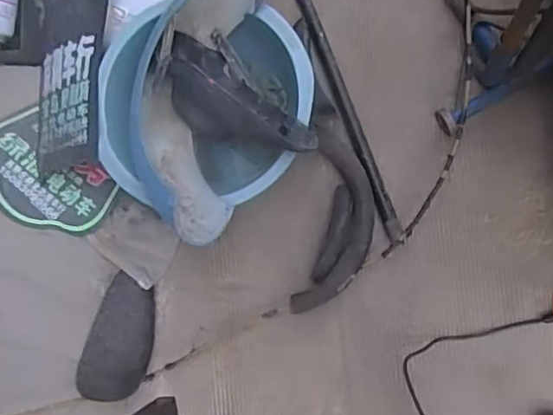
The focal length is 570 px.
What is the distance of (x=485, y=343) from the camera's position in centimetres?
95.6

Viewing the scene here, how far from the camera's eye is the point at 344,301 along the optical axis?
1004mm

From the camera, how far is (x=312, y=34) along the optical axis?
1.040 m

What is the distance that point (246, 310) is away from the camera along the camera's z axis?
1.063 metres

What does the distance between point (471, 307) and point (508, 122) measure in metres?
0.331

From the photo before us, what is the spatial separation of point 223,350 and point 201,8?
1.929 feet

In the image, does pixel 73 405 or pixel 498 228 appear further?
pixel 73 405

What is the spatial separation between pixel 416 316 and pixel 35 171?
0.729m

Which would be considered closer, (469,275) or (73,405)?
(469,275)

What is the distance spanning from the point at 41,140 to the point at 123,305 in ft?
1.080

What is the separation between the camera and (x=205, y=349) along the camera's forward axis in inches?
41.58

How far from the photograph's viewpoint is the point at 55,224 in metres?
1.099

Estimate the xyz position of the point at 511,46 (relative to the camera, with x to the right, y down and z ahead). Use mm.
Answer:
(361, -245, 826)

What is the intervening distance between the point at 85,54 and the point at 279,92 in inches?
12.77

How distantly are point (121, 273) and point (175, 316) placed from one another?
0.124 m

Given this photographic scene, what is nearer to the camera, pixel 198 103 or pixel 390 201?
pixel 198 103

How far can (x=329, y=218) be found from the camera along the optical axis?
1045mm

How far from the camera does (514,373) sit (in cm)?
93.2

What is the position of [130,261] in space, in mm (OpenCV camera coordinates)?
(-254, 97, 1069)

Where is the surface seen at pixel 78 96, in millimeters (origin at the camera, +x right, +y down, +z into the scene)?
(-322, -184, 1006)

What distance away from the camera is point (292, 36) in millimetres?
902
